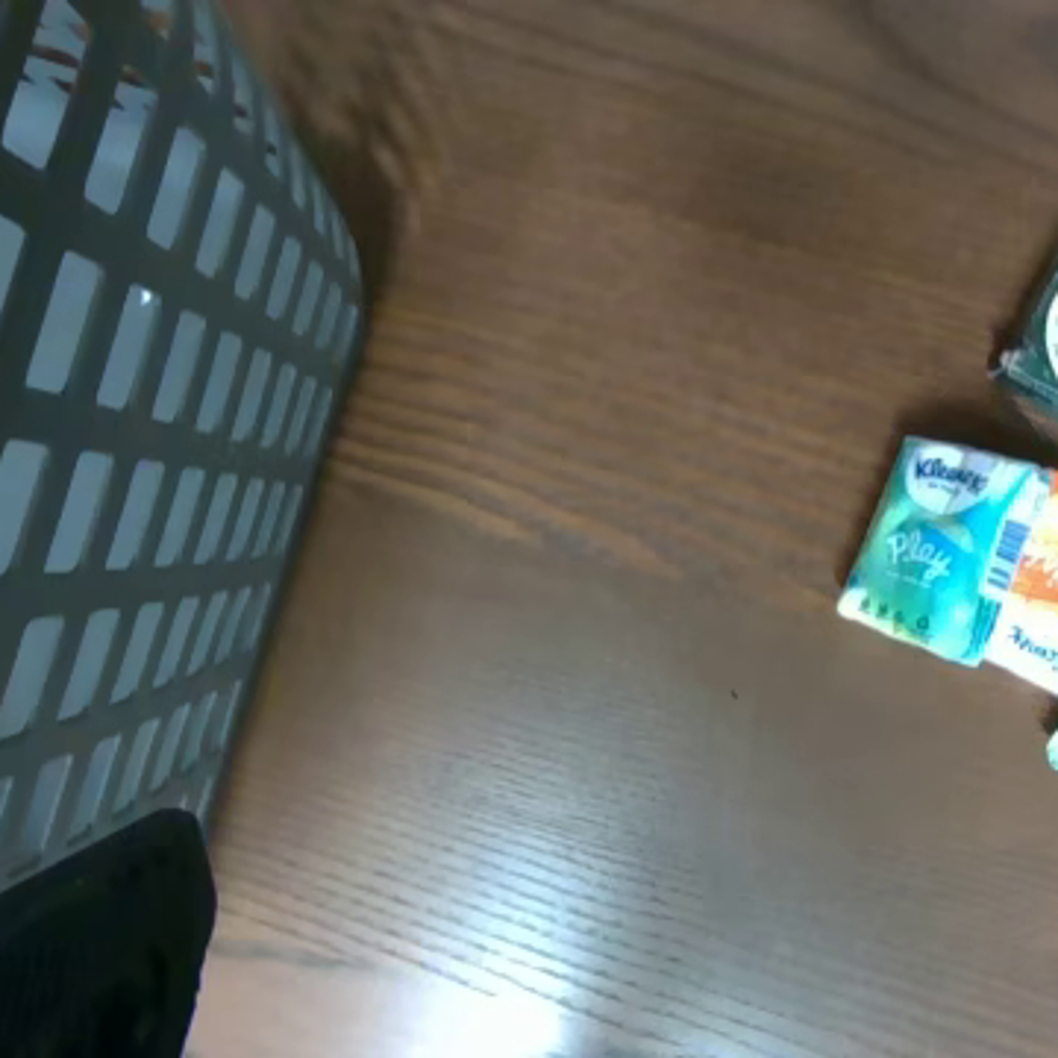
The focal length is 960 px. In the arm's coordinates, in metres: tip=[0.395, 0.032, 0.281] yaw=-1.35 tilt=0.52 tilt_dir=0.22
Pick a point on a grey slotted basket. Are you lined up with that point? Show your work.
Grey slotted basket: at (4, 615)
Where the gripper would land: (659, 661)
Error right in the image ≈ -0.132 m
Error up in the image ≈ 0.021 m
Image right, in the arm's axes = (cos(yaw), sin(yaw)) = (cos(-1.35), sin(-1.35)) = (0.219, -0.976)
Image up, in the arm's axes = (-sin(yaw), cos(yaw)) = (0.976, 0.219)
Move = error right · image right + error up · image up = -0.132 · (0.219, -0.976) + 0.021 · (0.976, 0.219) = (-0.008, 0.133) m
Goal = tip + move = (0.395, 0.032) + (-0.008, 0.133) = (0.387, 0.165) m
Distance to move = √((-0.008)² + 0.133²) = 0.133 m
Lined up (within 0.02 m)? 0.133 ≥ 0.02, so no
